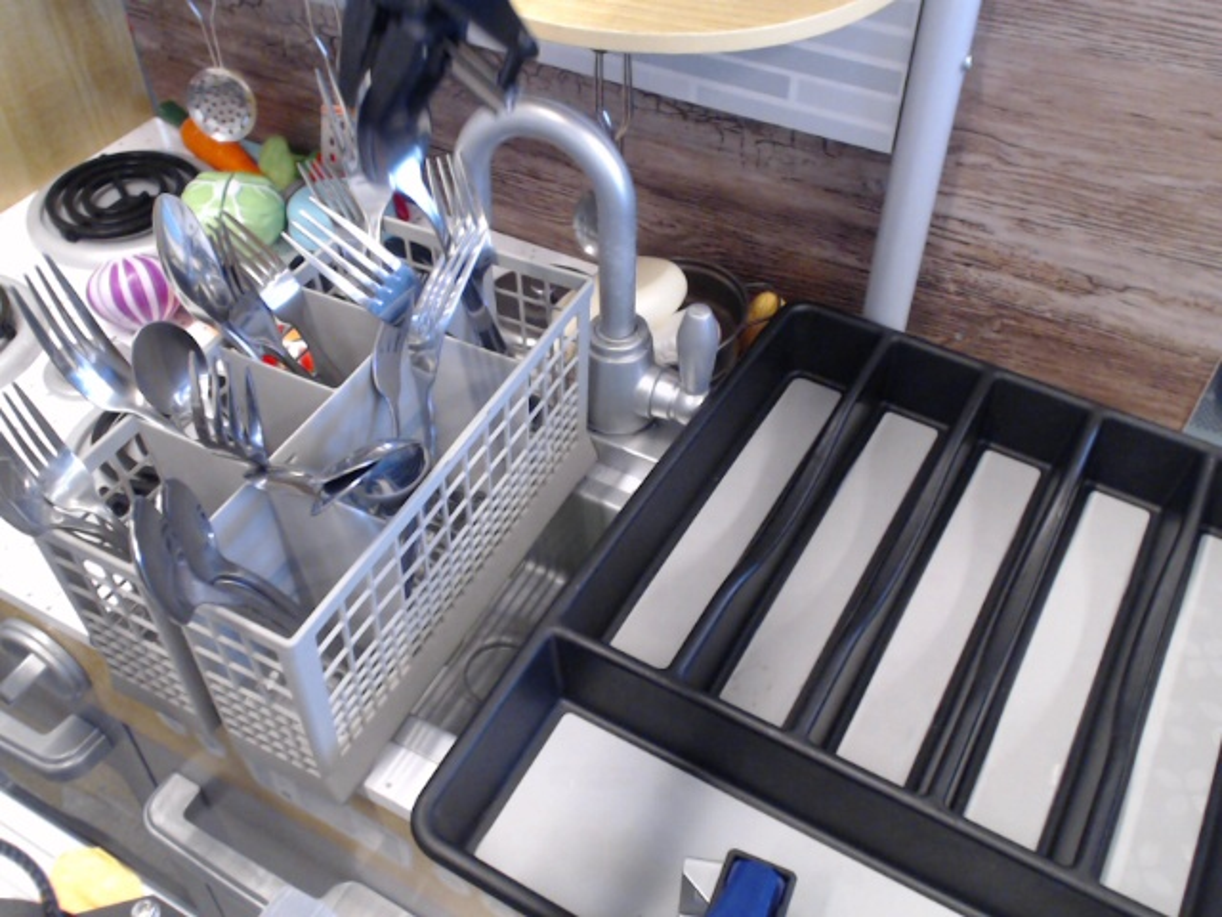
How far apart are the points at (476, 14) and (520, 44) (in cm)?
1.8
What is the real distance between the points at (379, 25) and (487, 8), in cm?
4.9
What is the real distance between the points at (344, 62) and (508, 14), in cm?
7.1
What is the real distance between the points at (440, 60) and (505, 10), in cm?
3.1
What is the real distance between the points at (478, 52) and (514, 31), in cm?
2.0
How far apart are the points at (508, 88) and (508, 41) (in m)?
0.02
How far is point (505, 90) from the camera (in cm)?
40.7
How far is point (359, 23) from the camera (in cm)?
41.6
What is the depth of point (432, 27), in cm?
40.2
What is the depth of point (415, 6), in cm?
40.9
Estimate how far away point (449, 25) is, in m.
0.41
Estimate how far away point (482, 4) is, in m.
0.40
